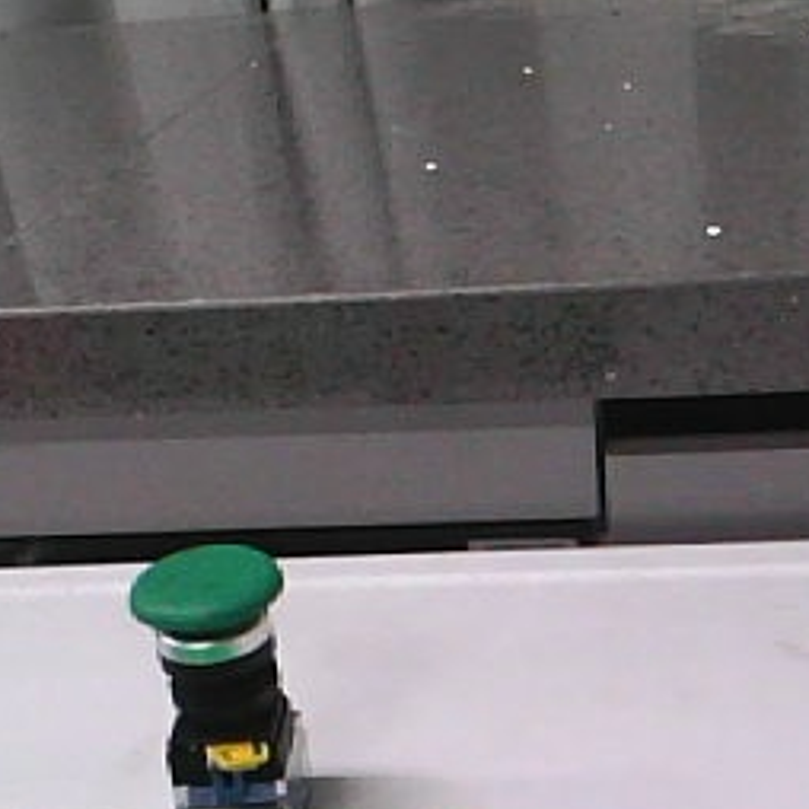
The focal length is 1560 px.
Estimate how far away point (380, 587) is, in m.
0.54
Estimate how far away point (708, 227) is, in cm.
54.4
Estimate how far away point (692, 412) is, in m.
0.55
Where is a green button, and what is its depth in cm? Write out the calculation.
Location: (208, 590)
Edge pixels: (132, 592), (278, 592)
Size in the image = 278 − 132 = 146 px
Real size ≈ 3.6 cm
Depth = focal length × real size / size in the image = 1560 × 3.6 / 146 = 38.5 cm
